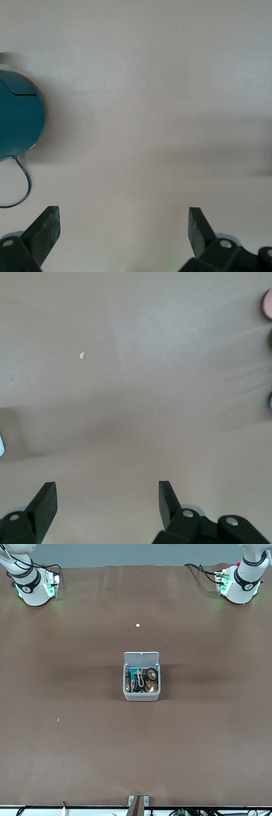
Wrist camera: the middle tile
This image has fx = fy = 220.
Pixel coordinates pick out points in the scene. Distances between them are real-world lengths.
est. distance the spot at pixel x=4, y=355 to the spot at pixel x=266, y=417: 71 centimeters
Distance (the spot at pixel x=232, y=534, the spot at pixel x=200, y=389): 51 centimeters
the spot at pixel x=232, y=534 or the spot at pixel x=200, y=389 farther away: the spot at pixel x=200, y=389
the spot at pixel x=4, y=355 depth from viewpoint: 56 centimeters
the spot at pixel x=152, y=377 vs the spot at pixel x=190, y=529 closest: the spot at pixel x=190, y=529
the spot at pixel x=266, y=417 z distance from camera: 59 centimeters
